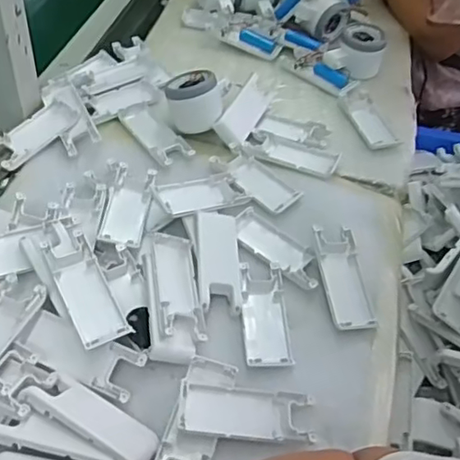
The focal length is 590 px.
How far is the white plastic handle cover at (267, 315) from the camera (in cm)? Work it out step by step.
Opposite edges: (246, 263), (258, 367)
Actual size ≈ 9.3 cm
Apparent size = √((258 - 246)² + (367 - 263)²) = 105 px
Distance = focal length · actual size / apparent size = 590 · 9.3 / 105 = 52.3 cm
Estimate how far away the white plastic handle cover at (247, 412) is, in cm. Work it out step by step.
Opposite edges: (179, 420), (311, 432)
Actual size ≈ 10.2 cm
Apparent size = √((311 - 179)² + (432 - 420)²) = 133 px
Distance = focal length · actual size / apparent size = 590 · 10.2 / 133 = 45.2 cm
